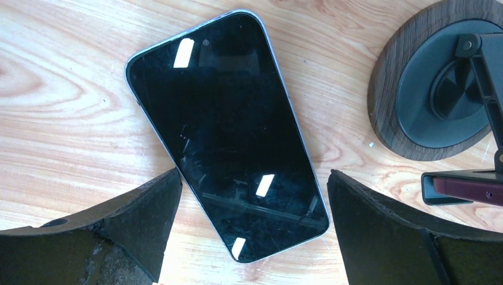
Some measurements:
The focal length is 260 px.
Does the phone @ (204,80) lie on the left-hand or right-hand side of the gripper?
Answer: Horizontally, the phone is offset from the gripper to the left.
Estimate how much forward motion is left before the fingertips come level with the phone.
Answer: The along-axis distance from the fingertips to the phone works out to 2.8 cm.
